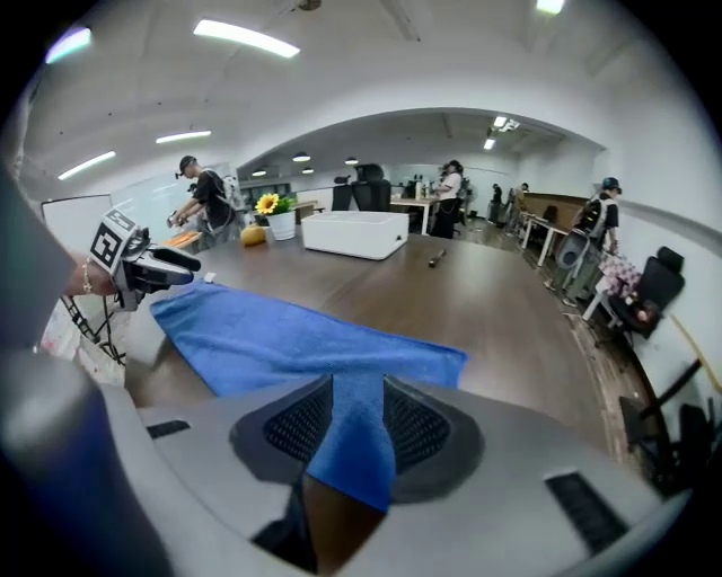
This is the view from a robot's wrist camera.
Q: Camera-to-towel at pixel (283, 338) range?
[A] 98 mm
[B] 188 mm
A: B
Q: Camera-to-pixel (325, 263) range?
[A] 119 mm
[B] 261 mm
[C] 385 mm
[D] 177 mm
A: C
Q: Camera-to-pixel (477, 257) range?
[A] 1582 mm
[B] 793 mm
[C] 397 mm
A: C
Q: Camera-to-pixel (368, 326) range?
[A] 324 mm
[B] 206 mm
A: B
Q: Camera-to-pixel (438, 295) range?
[A] 257 mm
[B] 488 mm
A: A
Q: Camera-to-pixel (246, 239) range?
[A] 914 mm
[B] 566 mm
A: B
